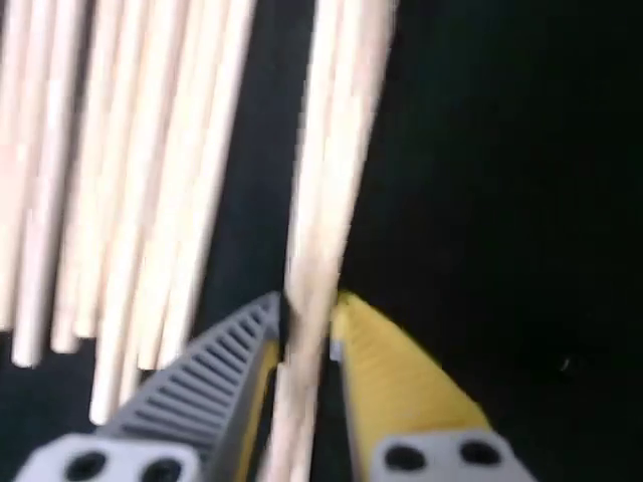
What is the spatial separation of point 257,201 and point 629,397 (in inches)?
3.87

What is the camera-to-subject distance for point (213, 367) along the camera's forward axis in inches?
3.79

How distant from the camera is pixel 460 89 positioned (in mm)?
92

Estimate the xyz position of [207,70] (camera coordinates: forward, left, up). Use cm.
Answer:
(9.4, 2.1, 3.3)

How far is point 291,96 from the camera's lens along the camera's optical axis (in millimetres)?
94

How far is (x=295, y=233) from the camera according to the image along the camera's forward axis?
102mm

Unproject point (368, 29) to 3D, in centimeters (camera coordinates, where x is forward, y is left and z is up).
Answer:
(8.9, -1.1, 4.0)

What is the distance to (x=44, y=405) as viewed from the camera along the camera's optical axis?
118mm

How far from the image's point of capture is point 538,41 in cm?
8.9

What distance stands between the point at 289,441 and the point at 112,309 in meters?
0.054

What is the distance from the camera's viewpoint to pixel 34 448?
123mm

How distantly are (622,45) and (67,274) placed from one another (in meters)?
0.128

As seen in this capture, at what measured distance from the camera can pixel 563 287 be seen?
101mm

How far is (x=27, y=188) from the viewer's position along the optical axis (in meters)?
0.103

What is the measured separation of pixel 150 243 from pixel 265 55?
4.9 centimetres

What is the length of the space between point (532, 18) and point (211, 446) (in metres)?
0.098

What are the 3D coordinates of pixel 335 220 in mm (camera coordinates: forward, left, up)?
(100, -5, 3)

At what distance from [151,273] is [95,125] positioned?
0.035 metres
